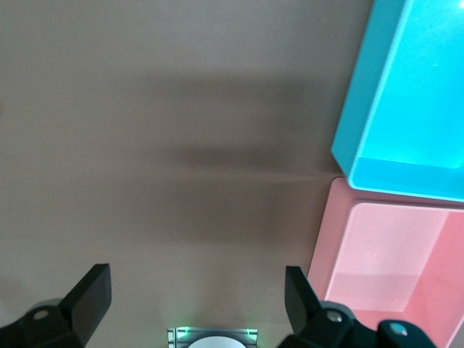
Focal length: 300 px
1. How far ahead of the fingertips is the blue bin at <398, 144>, measured along the gripper's pointing direction in inches? Just the number.
12.3
2. How far does the blue bin at <398, 144> sit to either side of the jaws in inches? Just the number. Count right as positive.
11.7
3. In the wrist camera's image, what's the vertical gap between the blue bin at <398, 144> and the gripper's pointing direction in inches? Just the number. Positive means down.
-2.2
